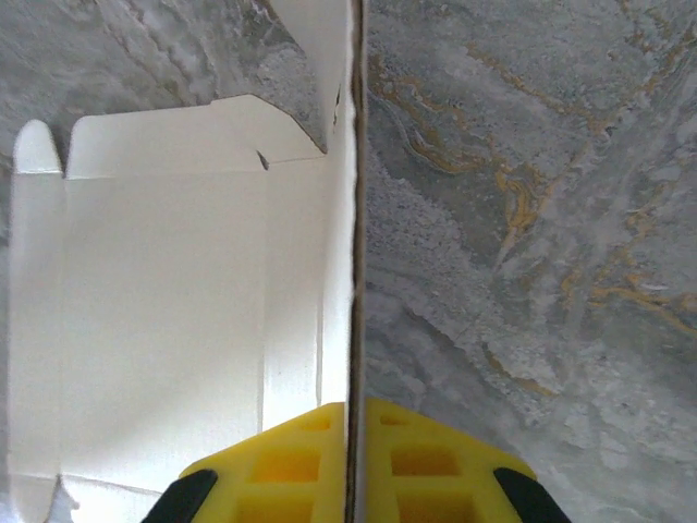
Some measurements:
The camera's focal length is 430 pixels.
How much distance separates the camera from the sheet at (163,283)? 24.9 centimeters.
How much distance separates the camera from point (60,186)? 27.0 centimeters.
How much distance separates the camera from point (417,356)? 21.1 centimeters.
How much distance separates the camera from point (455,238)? 20.7 centimeters.
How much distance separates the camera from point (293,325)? 22.7 centimeters.
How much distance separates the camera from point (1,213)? 28.4 centimeters.
